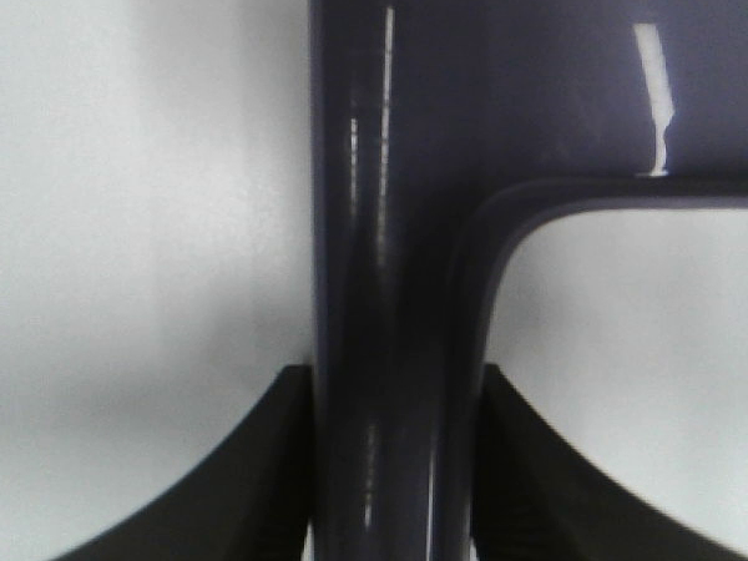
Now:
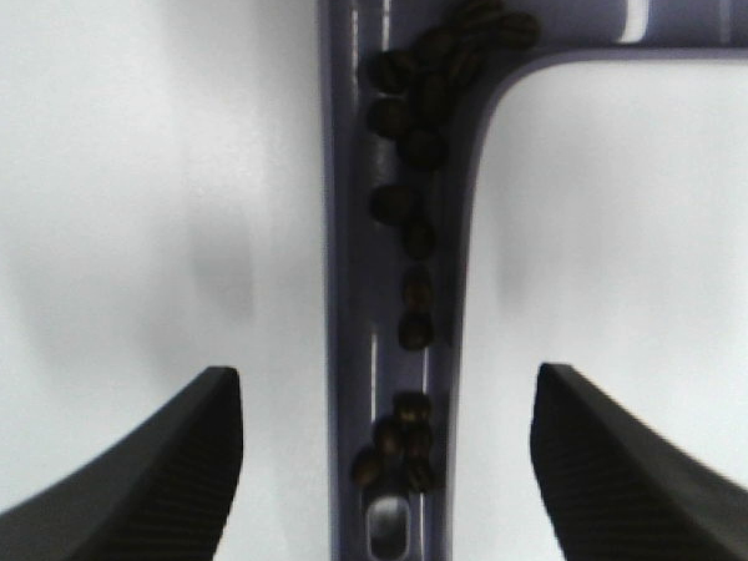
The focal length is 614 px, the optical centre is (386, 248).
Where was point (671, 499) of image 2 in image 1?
on the gripper
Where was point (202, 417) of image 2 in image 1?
on the gripper
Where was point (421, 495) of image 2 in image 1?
out of view
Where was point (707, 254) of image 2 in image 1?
out of view
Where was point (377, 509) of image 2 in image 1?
out of view
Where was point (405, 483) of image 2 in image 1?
out of view
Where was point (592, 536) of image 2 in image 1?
on the gripper
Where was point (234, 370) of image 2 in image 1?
on the gripper
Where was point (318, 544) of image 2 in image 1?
out of view
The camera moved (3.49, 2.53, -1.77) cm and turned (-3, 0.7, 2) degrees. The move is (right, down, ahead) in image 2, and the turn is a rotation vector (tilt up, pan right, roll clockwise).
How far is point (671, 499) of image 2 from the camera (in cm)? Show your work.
Same point in image 1: it moves with the camera, so can't triangulate
Depth ≈ 7.4 cm
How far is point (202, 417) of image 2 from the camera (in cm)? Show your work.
Same point in image 1: it moves with the camera, so can't triangulate
Depth ≈ 9.6 cm
